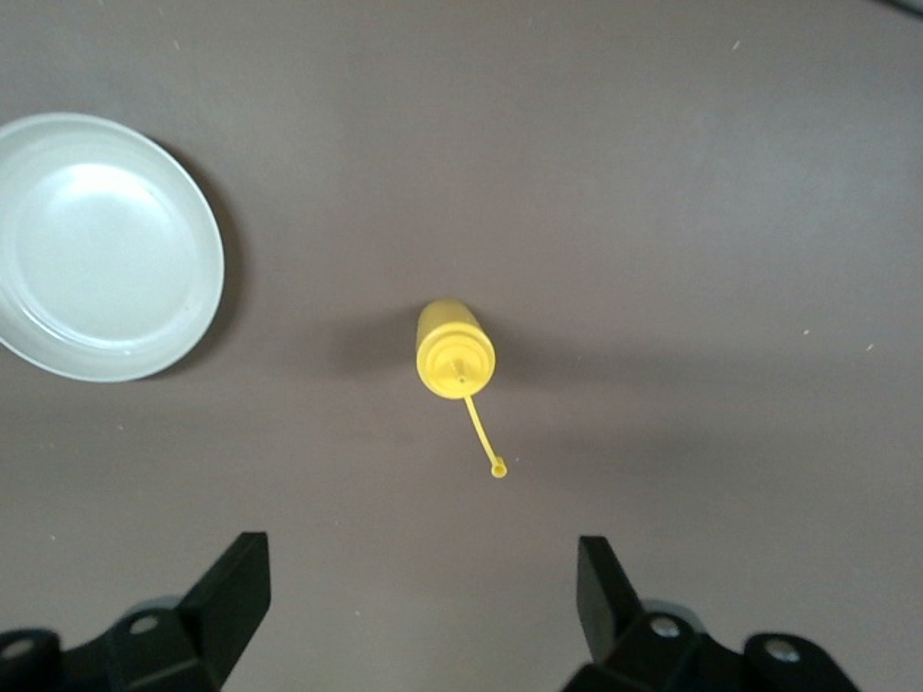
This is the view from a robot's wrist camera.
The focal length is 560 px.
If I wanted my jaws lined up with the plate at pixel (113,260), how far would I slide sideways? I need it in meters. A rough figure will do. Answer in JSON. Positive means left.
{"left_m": 0.27}

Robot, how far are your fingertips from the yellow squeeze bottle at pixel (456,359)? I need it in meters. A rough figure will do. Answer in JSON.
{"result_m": 0.17}

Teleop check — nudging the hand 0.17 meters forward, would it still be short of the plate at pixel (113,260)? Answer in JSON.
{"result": true}

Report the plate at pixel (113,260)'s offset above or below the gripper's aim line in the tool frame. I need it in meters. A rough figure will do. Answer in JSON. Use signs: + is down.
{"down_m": -0.10}

